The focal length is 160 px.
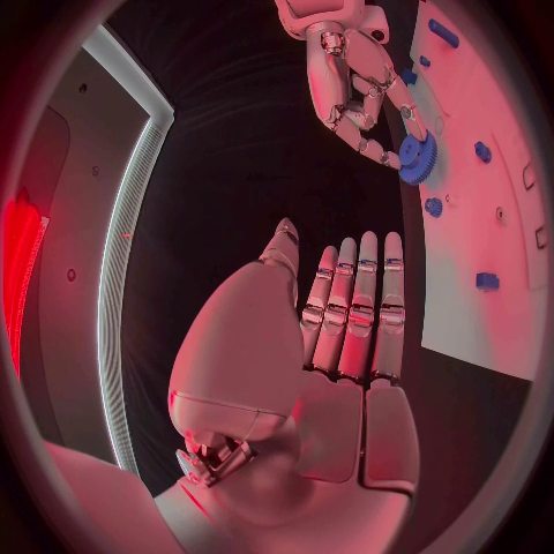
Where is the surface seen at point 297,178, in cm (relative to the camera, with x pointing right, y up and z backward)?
(7.9, 36.6, -66.6)

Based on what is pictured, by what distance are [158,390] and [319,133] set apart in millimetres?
1552

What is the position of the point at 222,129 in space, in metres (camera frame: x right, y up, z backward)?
(-0.376, 0.772, -0.811)

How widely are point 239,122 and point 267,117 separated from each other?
0.599 ft

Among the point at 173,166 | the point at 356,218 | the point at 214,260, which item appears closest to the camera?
the point at 356,218

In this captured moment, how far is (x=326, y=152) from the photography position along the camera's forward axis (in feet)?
2.14

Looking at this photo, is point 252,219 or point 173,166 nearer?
point 252,219

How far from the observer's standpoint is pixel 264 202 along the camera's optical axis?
0.69 m

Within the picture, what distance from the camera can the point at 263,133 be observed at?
2.423 feet

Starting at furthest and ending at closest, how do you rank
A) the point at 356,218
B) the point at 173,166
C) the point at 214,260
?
the point at 173,166 > the point at 214,260 > the point at 356,218

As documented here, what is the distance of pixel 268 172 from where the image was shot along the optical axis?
0.70 metres

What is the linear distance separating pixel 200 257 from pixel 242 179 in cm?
38.5

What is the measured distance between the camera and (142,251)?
0.85 m

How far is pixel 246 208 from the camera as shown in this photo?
0.70 meters

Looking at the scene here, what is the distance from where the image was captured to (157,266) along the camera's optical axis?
0.81 m

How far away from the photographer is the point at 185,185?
32.23 inches

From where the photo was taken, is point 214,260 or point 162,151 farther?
point 162,151

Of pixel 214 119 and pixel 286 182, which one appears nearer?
pixel 286 182

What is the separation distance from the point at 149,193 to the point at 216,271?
897mm

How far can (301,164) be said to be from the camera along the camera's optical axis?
66.9 centimetres

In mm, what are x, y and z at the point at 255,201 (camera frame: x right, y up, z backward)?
(-113, 286, -697)

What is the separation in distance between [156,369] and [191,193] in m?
0.91

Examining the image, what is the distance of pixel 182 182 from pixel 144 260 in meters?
0.50
